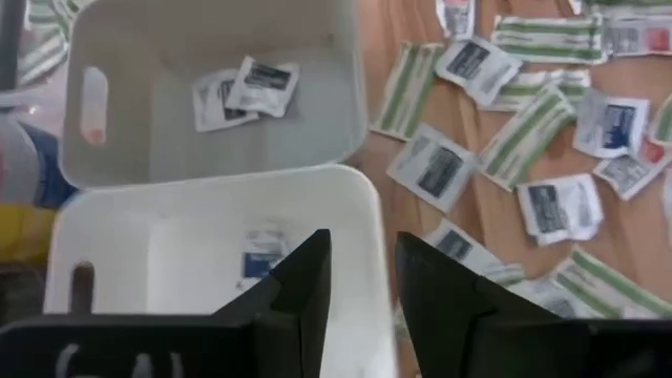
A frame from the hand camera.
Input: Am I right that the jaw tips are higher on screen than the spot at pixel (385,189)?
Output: No
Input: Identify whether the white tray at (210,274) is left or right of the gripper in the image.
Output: Left
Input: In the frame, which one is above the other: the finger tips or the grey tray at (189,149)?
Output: The grey tray at (189,149)
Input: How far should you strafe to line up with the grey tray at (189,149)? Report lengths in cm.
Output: Left: 13.7 cm
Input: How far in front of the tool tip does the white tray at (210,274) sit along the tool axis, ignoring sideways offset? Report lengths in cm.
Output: About 12.9 cm
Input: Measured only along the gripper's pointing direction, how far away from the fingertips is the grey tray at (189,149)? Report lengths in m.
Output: About 0.186 m
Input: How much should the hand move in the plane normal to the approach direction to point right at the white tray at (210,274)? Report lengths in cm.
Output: Left: 11.0 cm; down: 9.5 cm
